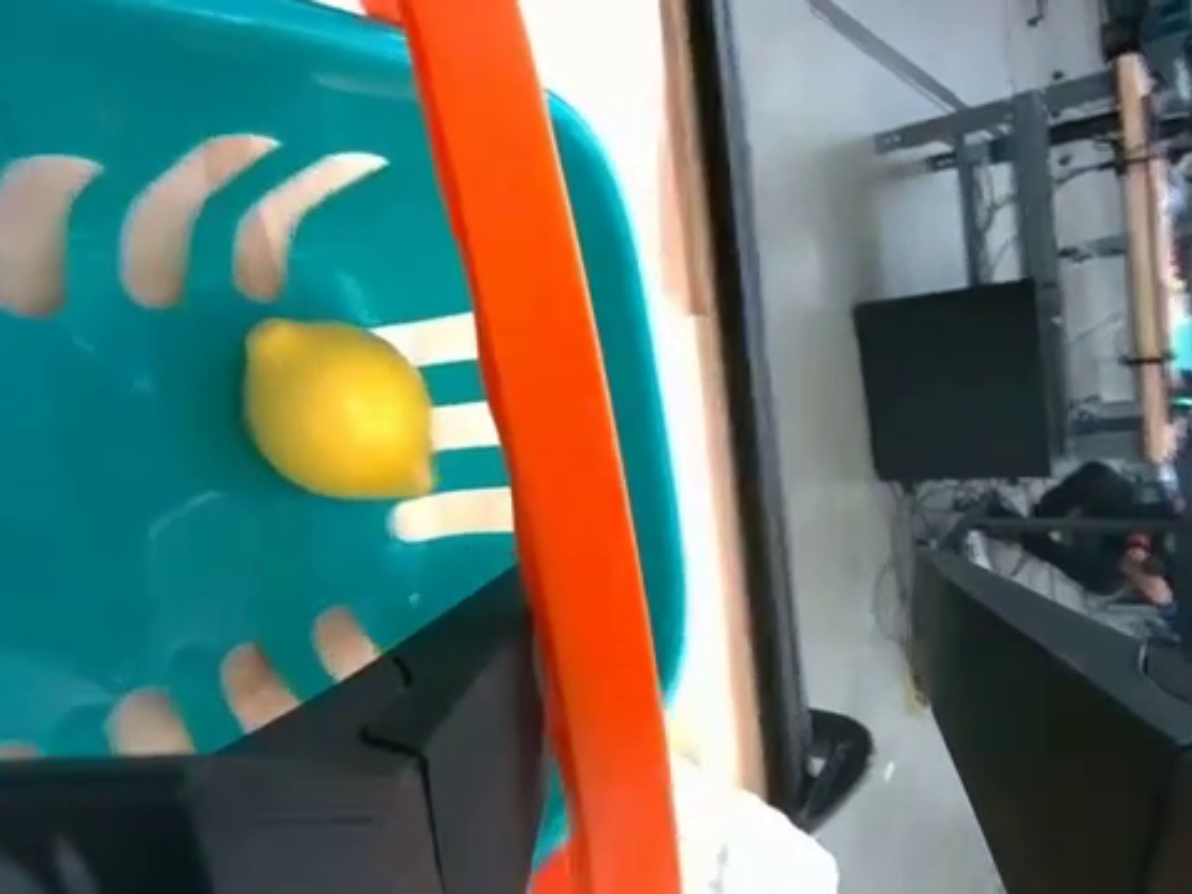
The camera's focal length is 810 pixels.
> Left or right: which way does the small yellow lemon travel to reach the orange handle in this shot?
right
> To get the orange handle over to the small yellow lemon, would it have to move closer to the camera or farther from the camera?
farther
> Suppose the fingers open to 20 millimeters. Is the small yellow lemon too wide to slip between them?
yes
